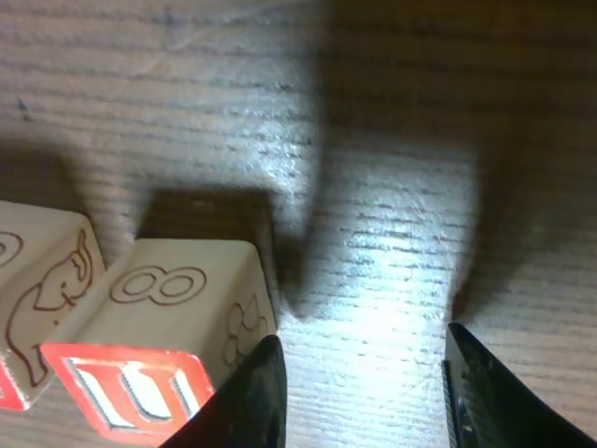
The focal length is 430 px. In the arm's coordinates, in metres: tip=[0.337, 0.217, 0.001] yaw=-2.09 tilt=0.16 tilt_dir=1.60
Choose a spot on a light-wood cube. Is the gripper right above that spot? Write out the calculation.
Light-wood cube: at (17, 256)
Going straight down, the gripper lands at: (357, 331)
Offset right in the picture ≈ -0.063 m
Offset up in the picture ≈ 0.028 m
Picture right, in the arm's axes = (cos(yaw), sin(yaw)) = (cos(-2.09), sin(-2.09)) = (-0.496, -0.868)
Picture up, in the arm's axes = (-sin(yaw), cos(yaw)) = (0.868, -0.496)
Move = offset right × picture right + offset up × picture up = -0.063 × (-0.496, -0.868) + 0.028 × (0.868, -0.496) = (0.056, 0.041) m
Target = tip + move = (0.337, 0.217) + (0.056, 0.041) = (0.393, 0.258) m
Distance to move = √(0.056² + 0.041²) = 0.069 m
Lined up (within 0.02 m)? 0.069 ≥ 0.02, so no
